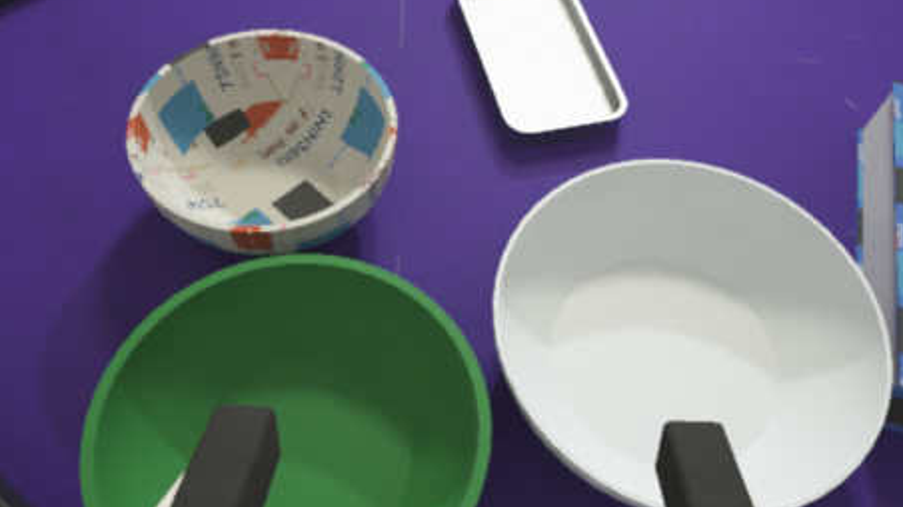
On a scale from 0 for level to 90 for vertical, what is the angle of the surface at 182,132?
Approx. 57°
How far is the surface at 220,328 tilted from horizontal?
Approx. 55°
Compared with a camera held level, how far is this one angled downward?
Approx. 58°
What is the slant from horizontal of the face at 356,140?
Approx. 46°
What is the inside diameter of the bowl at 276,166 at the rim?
Approx. 8 cm
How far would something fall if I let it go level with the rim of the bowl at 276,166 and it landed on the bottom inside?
Approx. 3 cm
